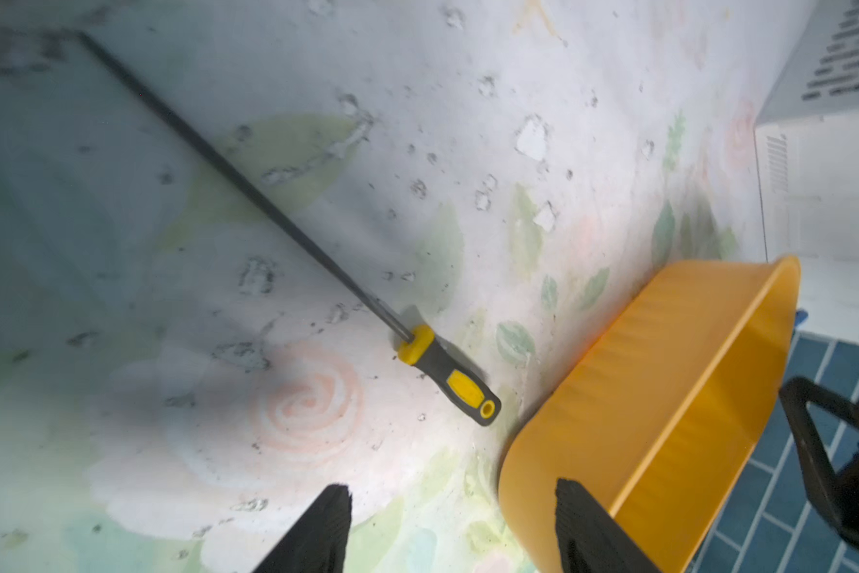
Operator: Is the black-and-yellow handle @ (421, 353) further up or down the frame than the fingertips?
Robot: up
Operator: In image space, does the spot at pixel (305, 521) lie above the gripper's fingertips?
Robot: no
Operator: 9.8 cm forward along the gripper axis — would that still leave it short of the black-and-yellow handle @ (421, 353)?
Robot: no
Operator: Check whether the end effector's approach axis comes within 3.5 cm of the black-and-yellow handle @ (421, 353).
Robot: yes
